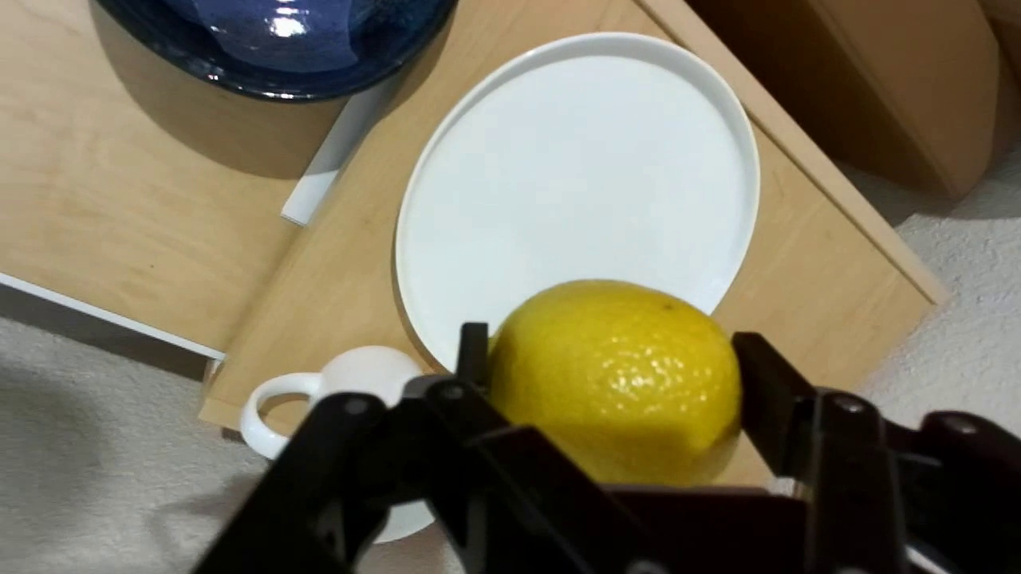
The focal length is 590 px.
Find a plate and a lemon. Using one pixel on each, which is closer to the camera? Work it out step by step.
Plate: at (586, 172), depth ≈ 39.1 cm
Lemon: at (615, 373), depth ≈ 14.0 cm
Depths: 14.0 < 39.1
Answer: lemon
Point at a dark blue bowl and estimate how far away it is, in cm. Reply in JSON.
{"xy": [289, 50], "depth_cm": 30.9}
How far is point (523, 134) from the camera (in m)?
0.365
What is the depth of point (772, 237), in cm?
46.0
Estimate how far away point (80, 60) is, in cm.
31.6
